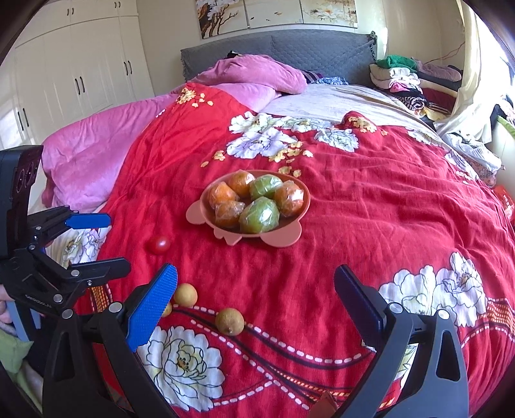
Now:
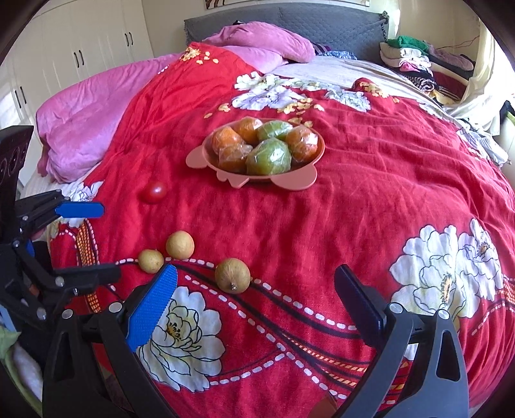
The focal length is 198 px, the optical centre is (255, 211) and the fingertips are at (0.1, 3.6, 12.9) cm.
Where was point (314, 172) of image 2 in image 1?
[299, 229]
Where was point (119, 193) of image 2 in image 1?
[127, 243]
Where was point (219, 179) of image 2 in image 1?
[216, 236]
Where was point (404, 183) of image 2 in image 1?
[384, 229]
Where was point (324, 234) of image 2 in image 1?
[305, 286]
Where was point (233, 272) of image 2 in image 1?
[229, 320]
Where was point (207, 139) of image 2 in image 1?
[204, 193]
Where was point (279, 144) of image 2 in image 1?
[268, 204]
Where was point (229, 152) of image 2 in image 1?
[224, 211]
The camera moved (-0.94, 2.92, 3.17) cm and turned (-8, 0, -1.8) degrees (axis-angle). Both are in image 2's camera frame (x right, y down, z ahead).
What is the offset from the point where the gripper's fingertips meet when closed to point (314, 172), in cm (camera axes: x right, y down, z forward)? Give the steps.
Match in image 1: (299, 229)
Lens distortion: small
Without the rotation = (299, 229) rotated by (8, 0, 1.8) degrees = (299, 203)
Parallax in y = 203 − 172 = 31 px
Pixels from centre = 203 − 211 = -8 px
Depth = (focal length × move down − pixels from centre × move ahead) / parallax = (198 × 2.92 − (-8) × 3.17) / 31 = (578.16 − (-25.36)) / 31 = 603.52 / 31 = 19.5 cm
Right of the camera ≈ 6.1 cm
Down from the camera ≈ -4.0 cm
From the fingertips = (right, down, depth) − fingertips = (6.1, -4.0, 19.5) − (0.1, 3.6, 12.9) = (6.0, -7.6, 6.6) cm
Would the fingertips close on that exact spot? no
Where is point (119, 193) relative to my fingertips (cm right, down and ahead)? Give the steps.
Match in image 1: (127, 243)
Lens distortion: too large to triangulate
Depth by eye ≈ 21.6 cm
Right of the camera ≈ -18.0 cm
Down from the camera ≈ -2.4 cm
From the fingertips = (right, down, depth) − fingertips = (-18.0, -2.4, 21.6) − (0.1, 3.6, 12.9) = (-18.1, -6.0, 8.7) cm
Would the fingertips close on that exact spot? no
